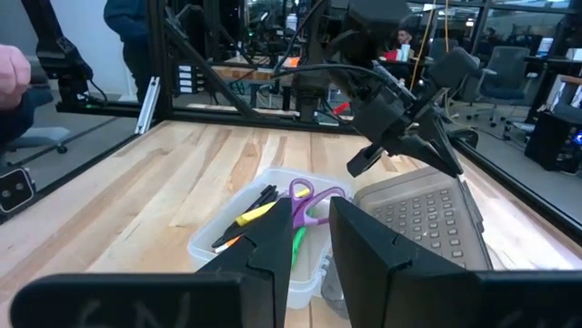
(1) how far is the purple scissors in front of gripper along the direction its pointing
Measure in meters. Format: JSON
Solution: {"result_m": 0.249}
